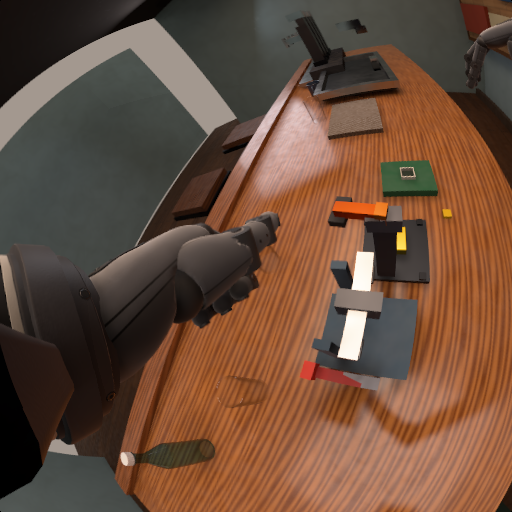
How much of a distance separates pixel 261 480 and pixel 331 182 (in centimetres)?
84.2

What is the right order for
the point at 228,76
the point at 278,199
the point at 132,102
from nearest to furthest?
1. the point at 278,199
2. the point at 228,76
3. the point at 132,102

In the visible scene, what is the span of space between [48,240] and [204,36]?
4.157 meters

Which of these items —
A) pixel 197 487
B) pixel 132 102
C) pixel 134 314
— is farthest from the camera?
pixel 132 102

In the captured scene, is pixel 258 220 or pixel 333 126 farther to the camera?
pixel 333 126

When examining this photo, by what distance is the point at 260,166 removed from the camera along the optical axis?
0.910m

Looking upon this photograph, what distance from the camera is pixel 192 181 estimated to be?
196.0 cm

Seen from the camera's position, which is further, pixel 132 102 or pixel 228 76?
pixel 132 102

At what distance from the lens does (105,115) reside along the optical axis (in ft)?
9.451

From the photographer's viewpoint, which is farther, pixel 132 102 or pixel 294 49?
pixel 132 102

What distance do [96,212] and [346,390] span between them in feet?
13.778

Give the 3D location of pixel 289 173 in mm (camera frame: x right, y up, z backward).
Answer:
(127, 312, -776)

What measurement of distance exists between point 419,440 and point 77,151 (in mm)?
4725

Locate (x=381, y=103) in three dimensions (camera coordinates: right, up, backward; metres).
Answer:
(0.592, 0.719, -0.729)

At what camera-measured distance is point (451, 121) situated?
0.476 meters

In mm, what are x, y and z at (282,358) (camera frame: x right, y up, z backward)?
(60, -230, -450)

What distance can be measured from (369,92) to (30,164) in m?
4.438

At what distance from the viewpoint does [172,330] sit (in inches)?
24.93

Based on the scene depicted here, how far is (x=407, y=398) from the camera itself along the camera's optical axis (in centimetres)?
27.2

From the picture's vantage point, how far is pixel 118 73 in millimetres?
2803

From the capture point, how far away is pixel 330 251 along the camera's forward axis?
0.526m

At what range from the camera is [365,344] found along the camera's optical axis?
1.125 feet

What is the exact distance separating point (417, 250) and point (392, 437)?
39.0 cm
